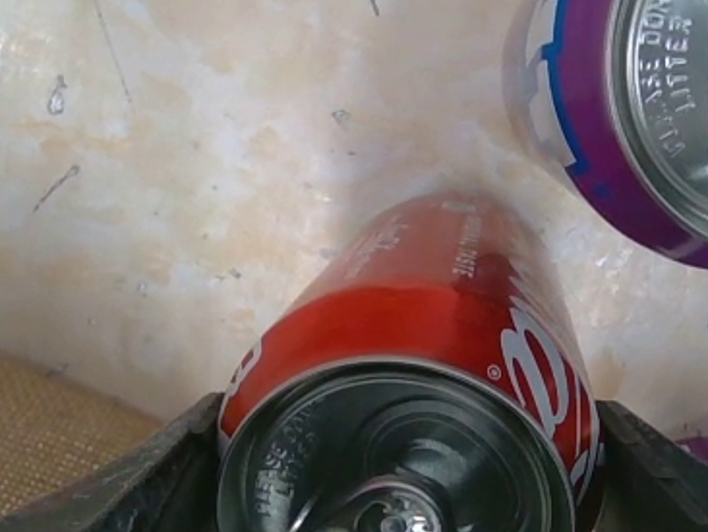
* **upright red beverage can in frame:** 1
